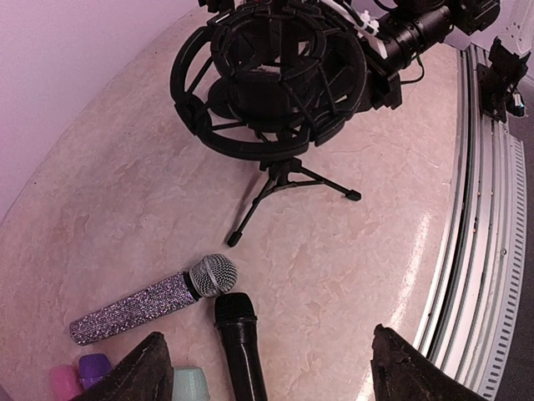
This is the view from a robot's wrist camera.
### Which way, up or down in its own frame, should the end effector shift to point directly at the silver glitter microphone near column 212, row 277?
Down.

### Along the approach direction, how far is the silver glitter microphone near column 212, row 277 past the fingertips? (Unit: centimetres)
18.6 cm.

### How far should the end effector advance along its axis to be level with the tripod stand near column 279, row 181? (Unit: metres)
0.308 m.

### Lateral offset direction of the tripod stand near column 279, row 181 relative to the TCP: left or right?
Right.

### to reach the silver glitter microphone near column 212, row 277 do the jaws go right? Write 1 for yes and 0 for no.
0

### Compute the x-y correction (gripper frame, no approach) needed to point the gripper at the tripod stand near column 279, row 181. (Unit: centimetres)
Right: 1.6 cm, then down: 6.5 cm.

